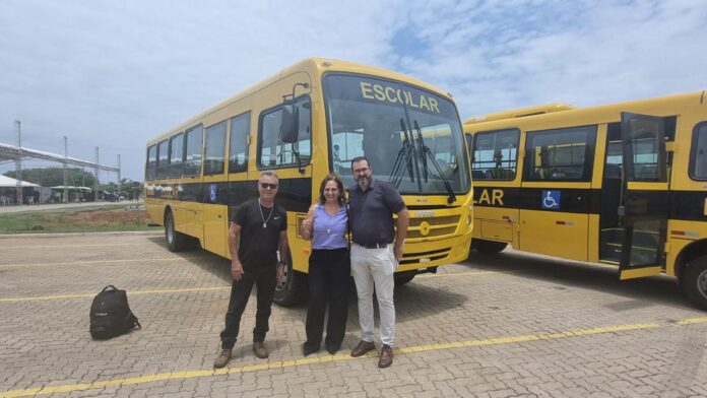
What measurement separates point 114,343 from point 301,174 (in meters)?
2.64

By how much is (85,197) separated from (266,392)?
251 feet

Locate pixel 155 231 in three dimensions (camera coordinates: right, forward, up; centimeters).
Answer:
(-679, 1549, -113)

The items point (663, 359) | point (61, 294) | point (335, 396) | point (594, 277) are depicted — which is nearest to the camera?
point (335, 396)

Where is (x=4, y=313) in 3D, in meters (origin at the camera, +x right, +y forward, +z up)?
(-4.44, 5.73, -1.45)

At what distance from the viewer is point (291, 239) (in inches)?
219

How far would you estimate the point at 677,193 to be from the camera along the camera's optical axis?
20.4 feet

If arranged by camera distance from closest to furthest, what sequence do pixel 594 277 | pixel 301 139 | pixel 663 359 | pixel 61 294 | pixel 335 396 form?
pixel 335 396
pixel 663 359
pixel 301 139
pixel 61 294
pixel 594 277

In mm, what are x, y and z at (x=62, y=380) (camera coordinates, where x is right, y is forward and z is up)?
(-2437, 3773, -1518)

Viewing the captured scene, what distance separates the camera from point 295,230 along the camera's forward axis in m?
5.45

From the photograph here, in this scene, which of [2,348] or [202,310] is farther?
[202,310]

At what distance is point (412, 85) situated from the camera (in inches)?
234

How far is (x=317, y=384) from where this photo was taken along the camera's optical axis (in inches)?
146

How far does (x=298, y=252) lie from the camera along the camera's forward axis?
5.36 m

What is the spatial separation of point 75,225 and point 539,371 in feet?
66.0

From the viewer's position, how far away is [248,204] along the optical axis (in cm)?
420

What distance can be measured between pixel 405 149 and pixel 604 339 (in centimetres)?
299

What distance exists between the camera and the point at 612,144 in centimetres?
708

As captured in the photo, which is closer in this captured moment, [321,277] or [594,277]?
[321,277]

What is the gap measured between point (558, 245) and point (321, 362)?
5.17m

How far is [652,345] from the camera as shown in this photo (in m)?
4.59

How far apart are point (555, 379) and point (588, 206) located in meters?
4.19

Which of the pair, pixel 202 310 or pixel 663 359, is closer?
pixel 663 359
